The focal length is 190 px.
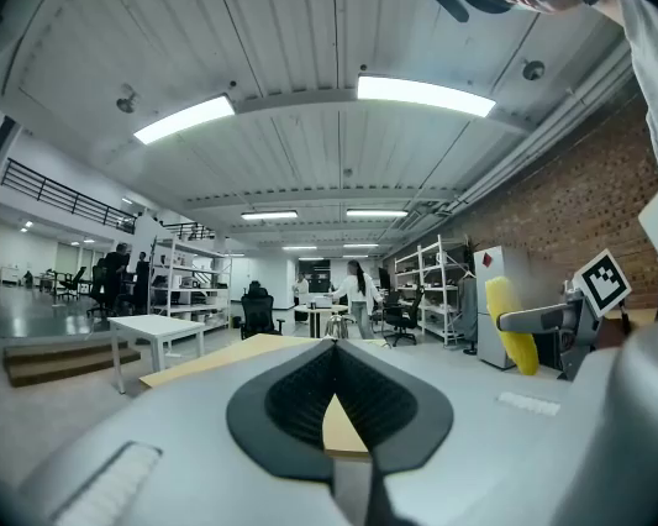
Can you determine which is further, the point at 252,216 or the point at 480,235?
the point at 252,216

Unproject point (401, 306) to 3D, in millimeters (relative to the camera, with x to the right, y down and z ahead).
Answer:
(1540, 943, 3772)

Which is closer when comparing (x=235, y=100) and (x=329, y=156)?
(x=235, y=100)

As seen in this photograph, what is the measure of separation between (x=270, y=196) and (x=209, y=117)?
2.12 meters

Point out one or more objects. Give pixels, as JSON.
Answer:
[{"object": "corn cob", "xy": [520, 351]}]

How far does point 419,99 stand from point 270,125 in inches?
60.48

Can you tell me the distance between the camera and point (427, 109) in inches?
48.81

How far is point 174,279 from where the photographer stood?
110.41 inches

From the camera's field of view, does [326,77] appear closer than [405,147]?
Yes

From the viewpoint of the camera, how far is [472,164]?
7.400 ft

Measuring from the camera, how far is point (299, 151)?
2.19 meters

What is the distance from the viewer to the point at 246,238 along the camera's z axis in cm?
527.1

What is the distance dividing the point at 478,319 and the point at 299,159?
3343 millimetres

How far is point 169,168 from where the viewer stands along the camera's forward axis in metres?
2.18

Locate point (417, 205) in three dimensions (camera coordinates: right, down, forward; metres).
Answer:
(1.937, -1.234, 3.704)

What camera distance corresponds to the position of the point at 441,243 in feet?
9.99

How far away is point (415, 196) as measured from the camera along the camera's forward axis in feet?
10.10

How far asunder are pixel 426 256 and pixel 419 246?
47.1cm
